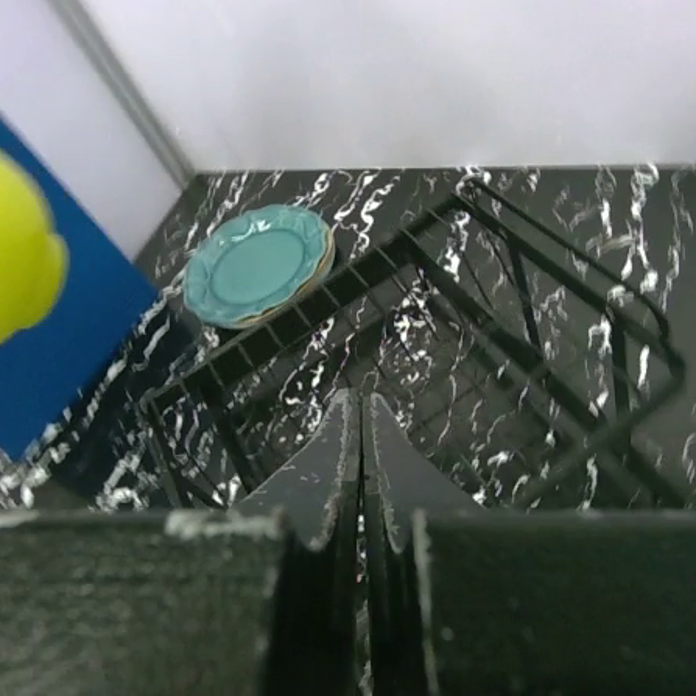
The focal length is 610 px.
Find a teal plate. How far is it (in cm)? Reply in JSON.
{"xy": [271, 251], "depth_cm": 81.5}
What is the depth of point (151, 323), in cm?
85.0
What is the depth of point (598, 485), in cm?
52.3
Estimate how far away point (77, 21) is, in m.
0.833
